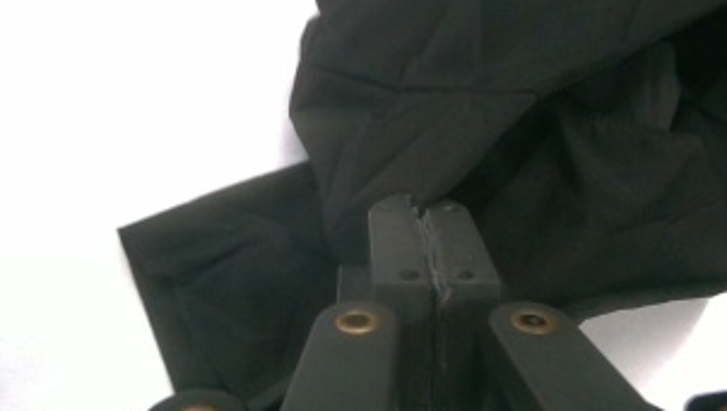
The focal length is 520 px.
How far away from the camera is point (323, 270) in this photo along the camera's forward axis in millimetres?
180

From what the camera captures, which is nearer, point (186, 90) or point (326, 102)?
point (326, 102)

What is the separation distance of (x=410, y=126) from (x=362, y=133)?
0.059 ft

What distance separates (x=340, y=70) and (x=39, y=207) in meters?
0.107

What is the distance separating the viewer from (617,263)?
0.178m

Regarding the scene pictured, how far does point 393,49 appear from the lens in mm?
165

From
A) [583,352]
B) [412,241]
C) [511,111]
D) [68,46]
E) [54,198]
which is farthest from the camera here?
[68,46]

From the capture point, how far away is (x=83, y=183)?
177 millimetres

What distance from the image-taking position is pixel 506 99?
0.479ft

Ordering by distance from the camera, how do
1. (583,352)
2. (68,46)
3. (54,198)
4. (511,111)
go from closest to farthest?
(583,352) < (511,111) < (54,198) < (68,46)

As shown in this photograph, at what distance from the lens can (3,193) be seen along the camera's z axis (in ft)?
0.550

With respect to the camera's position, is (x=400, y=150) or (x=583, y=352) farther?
(x=400, y=150)

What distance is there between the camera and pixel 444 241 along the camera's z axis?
0.092 meters

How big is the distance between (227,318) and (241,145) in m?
0.070

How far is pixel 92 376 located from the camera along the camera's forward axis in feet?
0.484

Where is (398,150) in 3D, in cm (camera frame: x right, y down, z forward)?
(1.0, -1.5, 14.6)

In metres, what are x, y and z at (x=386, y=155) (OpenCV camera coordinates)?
(0.006, -0.014, 0.147)

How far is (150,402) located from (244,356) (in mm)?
29

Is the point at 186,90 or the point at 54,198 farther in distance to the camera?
the point at 186,90

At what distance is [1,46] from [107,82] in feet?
0.134

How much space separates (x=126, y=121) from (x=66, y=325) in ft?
0.259

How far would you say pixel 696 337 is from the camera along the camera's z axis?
21.3 cm

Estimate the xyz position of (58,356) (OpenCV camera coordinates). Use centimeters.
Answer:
(-8.7, 4.3, 14.8)
